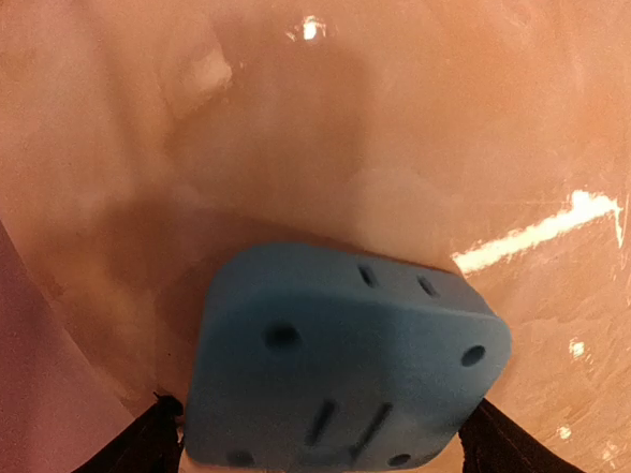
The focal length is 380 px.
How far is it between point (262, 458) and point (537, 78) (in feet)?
0.347

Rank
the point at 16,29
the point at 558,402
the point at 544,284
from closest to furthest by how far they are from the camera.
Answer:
the point at 16,29 < the point at 544,284 < the point at 558,402

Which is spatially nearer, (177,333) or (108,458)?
(108,458)

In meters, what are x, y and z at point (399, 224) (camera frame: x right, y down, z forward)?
(0.017, -0.002, 0.077)

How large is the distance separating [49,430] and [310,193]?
0.117 meters

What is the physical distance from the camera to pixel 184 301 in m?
0.081

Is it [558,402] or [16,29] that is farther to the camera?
[558,402]

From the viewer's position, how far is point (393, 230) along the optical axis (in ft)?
0.254

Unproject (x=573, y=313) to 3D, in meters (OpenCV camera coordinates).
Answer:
(0.075, 0.023, 0.091)

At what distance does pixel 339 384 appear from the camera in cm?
7.0

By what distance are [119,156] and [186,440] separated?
6.4cm

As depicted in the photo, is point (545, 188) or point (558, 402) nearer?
point (545, 188)

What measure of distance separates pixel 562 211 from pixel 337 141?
0.058 metres

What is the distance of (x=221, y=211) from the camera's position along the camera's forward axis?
73 millimetres

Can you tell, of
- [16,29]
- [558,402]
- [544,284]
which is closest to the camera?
[16,29]

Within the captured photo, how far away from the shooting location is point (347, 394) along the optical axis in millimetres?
71

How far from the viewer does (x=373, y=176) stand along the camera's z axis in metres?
0.073

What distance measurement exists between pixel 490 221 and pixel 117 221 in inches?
3.18

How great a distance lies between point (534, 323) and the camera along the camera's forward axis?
0.298ft

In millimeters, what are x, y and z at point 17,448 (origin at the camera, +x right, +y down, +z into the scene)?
(-94, 68, 80)

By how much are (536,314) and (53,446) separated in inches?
6.24

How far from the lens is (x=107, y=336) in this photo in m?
0.083

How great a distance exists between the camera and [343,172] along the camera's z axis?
2.83 inches
